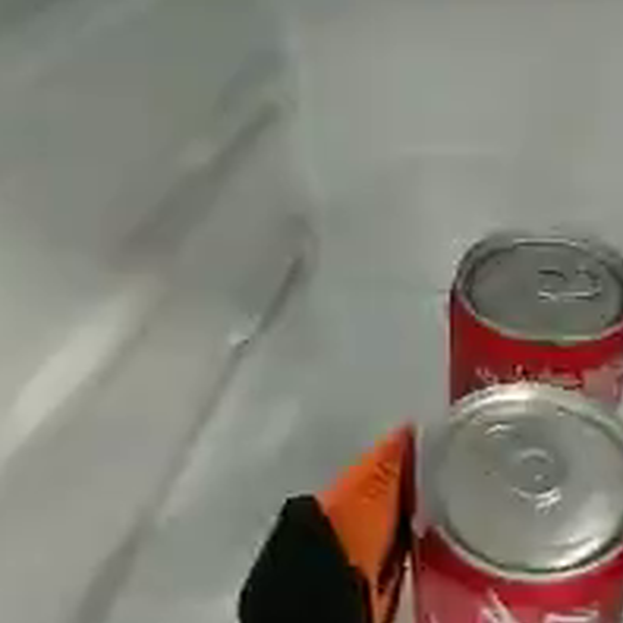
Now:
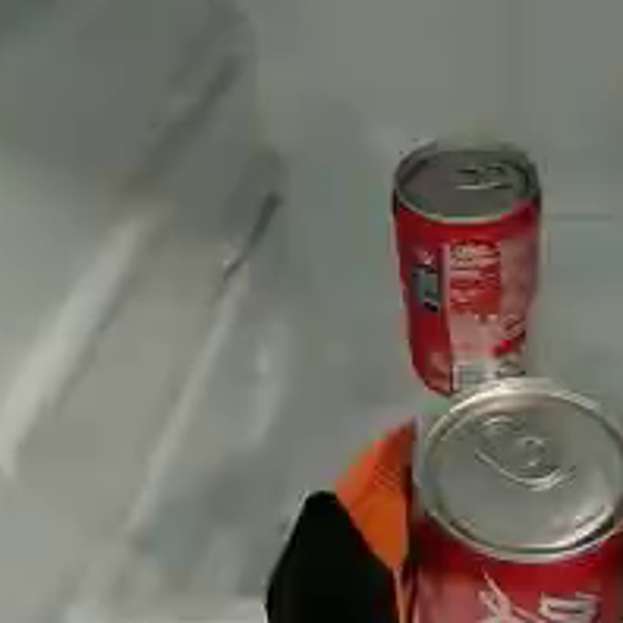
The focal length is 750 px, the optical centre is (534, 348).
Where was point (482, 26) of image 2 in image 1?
[563, 92]
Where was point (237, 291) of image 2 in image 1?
[245, 380]
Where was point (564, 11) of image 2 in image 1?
out of view
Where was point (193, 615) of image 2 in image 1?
out of view
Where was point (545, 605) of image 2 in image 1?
moved
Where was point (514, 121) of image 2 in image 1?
[586, 201]
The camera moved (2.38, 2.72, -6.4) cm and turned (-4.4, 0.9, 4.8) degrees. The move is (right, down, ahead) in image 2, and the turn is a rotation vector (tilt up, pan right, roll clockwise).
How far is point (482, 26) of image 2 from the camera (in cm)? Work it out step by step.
Same point in image 1: (563, 92)
Lens distortion: small
With the camera's turn undone = (563, 92) rotated by (4.4, -0.9, -4.8) degrees = (527, 25)
Disparity in x = 527 − 482 = 45 px
Pixels from centre = 527 − 534 = -7 px
Depth = (focal length × move right − pixels from centre × move ahead) ÷ disparity = (750 × 2.38 − (-7) × (-6.4)) ÷ 45 = (1785 − 44.8) ÷ 45 = 1740.2 ÷ 45 = 38.7 cm
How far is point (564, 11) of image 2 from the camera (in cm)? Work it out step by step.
Same point in image 1: out of view, so can't triangulate
Depth by eye ≈ 37.9 cm
